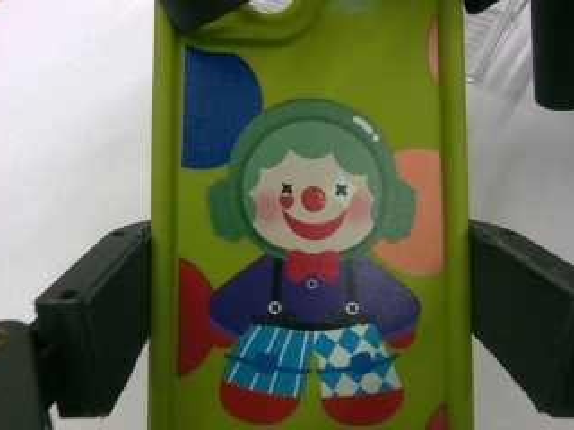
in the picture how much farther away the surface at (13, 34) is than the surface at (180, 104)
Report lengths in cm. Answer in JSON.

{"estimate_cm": 19.8}

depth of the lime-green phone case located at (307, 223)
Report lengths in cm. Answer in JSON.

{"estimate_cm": 8.4}

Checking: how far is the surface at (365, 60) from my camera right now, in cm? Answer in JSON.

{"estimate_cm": 8.9}

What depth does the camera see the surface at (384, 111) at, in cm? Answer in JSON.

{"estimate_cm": 8.8}

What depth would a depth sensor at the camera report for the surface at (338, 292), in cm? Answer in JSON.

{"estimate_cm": 8.4}

